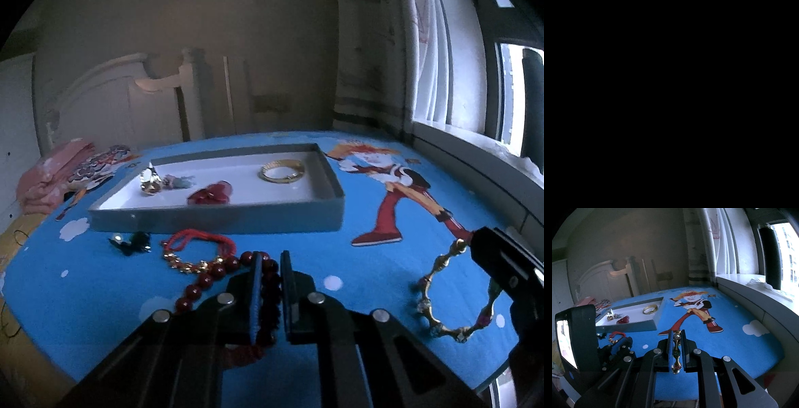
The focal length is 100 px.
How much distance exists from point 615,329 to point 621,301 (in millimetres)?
426

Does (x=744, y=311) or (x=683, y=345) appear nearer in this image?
(x=683, y=345)

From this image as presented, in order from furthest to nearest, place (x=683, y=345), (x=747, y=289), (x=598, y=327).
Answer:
(x=598, y=327) > (x=747, y=289) > (x=683, y=345)

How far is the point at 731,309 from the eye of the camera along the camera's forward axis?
261mm

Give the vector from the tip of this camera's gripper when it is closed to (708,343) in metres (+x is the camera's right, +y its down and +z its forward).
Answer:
(0.061, 0.029, 0.041)

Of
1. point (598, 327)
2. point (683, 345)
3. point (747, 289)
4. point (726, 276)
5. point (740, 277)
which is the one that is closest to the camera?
point (683, 345)

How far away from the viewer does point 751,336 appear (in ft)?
0.486

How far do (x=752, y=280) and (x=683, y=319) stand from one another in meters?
0.289

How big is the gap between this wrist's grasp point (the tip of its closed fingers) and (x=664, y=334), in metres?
0.099

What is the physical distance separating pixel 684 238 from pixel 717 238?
23.56 inches

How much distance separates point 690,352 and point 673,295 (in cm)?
42.6

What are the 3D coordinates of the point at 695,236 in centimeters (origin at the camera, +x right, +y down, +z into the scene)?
(15.4, -58.4, 58.6)

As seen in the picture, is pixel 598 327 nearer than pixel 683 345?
No

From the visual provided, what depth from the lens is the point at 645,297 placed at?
21.83 inches

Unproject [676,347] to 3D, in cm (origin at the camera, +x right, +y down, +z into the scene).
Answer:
(0.0, 4.7, 11.1)

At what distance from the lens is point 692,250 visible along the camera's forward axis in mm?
655

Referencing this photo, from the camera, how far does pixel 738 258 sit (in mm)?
464

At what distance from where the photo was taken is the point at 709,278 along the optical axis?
681mm

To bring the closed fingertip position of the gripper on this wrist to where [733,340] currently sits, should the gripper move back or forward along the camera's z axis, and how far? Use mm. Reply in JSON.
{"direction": "forward", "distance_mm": 28}

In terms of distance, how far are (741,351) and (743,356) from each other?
1.1 centimetres

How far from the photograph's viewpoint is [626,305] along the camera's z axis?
402mm

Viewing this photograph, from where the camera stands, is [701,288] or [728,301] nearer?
[728,301]

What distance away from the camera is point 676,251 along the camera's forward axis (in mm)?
907

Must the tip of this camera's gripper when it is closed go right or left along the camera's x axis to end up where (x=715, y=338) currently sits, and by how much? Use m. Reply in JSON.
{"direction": "right", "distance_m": 0.079}

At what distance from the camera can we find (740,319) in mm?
210

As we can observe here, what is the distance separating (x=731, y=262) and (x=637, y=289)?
1016 millimetres

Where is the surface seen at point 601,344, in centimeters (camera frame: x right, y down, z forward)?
(-22.9, 10.6, 20.9)
